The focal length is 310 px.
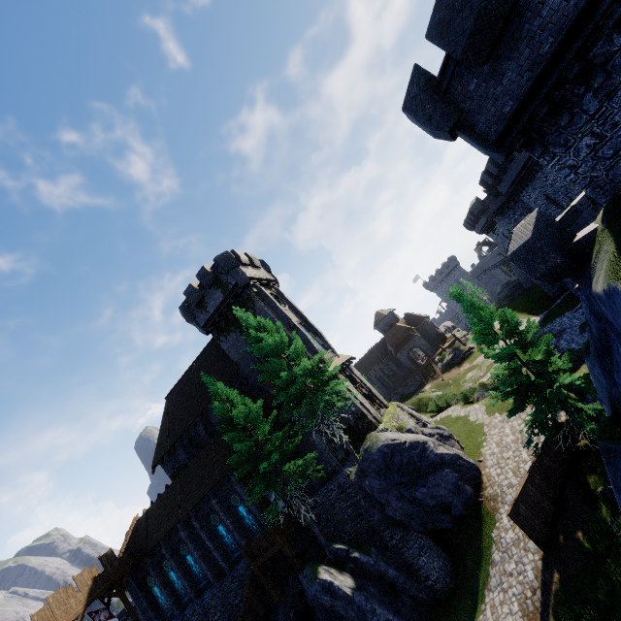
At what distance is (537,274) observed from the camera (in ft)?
36.1

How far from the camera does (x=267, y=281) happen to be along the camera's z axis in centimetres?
3150

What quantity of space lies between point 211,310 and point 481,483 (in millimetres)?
24427

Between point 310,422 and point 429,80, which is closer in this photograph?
point 429,80

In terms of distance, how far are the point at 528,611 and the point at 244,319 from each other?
65.9 ft

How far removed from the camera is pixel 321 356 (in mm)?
19828

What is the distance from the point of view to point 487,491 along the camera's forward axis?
1839 centimetres

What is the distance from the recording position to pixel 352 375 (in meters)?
28.9

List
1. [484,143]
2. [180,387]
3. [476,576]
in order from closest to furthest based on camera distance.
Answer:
1. [484,143]
2. [476,576]
3. [180,387]

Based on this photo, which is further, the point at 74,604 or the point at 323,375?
the point at 74,604

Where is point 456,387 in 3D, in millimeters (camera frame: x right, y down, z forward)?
(21443, 11327, 45594)

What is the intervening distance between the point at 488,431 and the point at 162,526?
29405 millimetres

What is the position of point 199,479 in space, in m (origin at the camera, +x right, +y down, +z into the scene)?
(-9.76, 14.87, 27.27)

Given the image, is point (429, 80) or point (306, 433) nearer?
point (429, 80)

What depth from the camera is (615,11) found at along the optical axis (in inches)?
243

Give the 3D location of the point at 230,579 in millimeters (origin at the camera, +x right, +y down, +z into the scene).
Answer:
(-6502, 21869, 25219)

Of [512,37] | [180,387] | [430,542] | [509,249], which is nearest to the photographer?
[512,37]

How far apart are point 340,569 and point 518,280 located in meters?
69.6

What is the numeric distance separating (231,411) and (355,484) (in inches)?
376

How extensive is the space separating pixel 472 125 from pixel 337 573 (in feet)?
75.0

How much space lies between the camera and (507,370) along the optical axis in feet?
56.5

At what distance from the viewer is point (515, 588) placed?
1382 centimetres

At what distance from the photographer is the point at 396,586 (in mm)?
17984
